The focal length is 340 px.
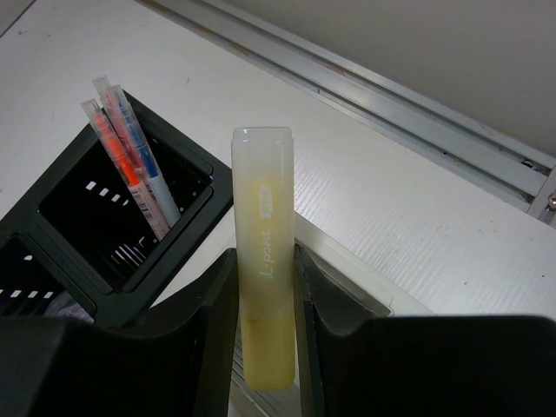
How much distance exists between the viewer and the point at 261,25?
1.283 feet

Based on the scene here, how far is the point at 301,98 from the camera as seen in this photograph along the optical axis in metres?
0.33

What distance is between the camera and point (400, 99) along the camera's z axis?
340mm

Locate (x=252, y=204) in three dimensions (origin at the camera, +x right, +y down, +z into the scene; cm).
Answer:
(-1.1, -0.3, 13.3)

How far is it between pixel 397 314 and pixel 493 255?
16.8 cm

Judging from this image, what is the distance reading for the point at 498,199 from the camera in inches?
10.86

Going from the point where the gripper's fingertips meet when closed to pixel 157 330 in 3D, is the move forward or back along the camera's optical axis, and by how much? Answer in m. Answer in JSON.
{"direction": "back", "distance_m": 0.084}

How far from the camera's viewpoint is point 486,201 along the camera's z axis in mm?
277

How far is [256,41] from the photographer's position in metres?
0.38

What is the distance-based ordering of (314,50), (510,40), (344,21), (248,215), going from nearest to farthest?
(248,215) < (510,40) < (344,21) < (314,50)

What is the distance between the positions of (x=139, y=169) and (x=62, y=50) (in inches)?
12.40

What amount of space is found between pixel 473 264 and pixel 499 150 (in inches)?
4.58

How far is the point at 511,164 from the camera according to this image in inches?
11.85

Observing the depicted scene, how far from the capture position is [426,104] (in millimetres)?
332

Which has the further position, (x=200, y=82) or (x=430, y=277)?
(x=200, y=82)

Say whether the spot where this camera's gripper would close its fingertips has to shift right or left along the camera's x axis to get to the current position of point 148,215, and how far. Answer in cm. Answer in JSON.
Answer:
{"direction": "left", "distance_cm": 7.9}

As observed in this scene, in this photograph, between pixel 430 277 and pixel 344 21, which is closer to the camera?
pixel 430 277

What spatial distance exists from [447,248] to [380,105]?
0.508 feet

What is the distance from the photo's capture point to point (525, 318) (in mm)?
36

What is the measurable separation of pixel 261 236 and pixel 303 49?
0.30 meters

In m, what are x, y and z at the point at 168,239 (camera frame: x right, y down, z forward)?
(-0.056, 0.014, 0.173)

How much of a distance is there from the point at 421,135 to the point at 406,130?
0.01m

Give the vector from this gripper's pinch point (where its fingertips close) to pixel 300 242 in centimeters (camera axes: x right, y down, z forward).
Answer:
(1.5, -0.4, 1.3)

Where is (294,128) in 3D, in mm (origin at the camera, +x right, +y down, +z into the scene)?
(14, -78, 325)

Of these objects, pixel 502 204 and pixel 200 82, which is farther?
pixel 200 82

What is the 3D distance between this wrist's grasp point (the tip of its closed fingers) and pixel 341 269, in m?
0.03

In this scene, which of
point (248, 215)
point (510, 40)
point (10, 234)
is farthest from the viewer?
point (510, 40)
